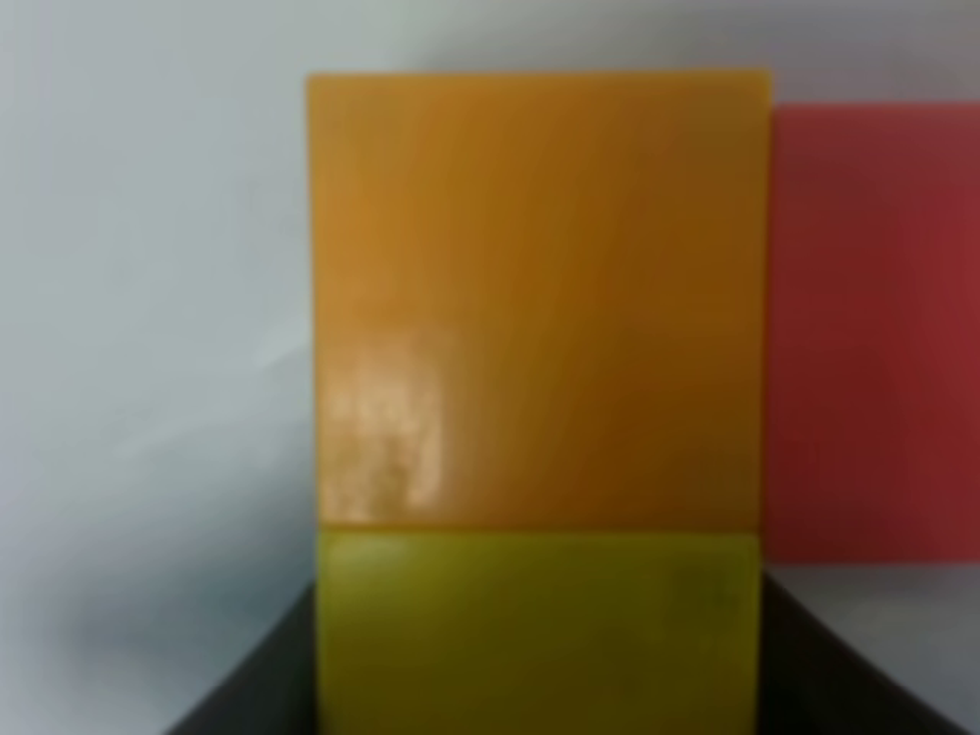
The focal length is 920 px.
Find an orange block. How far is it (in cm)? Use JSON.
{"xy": [536, 307], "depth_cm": 9.3}
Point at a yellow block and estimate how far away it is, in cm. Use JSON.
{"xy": [536, 628], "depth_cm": 9.7}
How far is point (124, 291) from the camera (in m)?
0.12
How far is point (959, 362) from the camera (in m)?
0.10
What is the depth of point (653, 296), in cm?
9.2
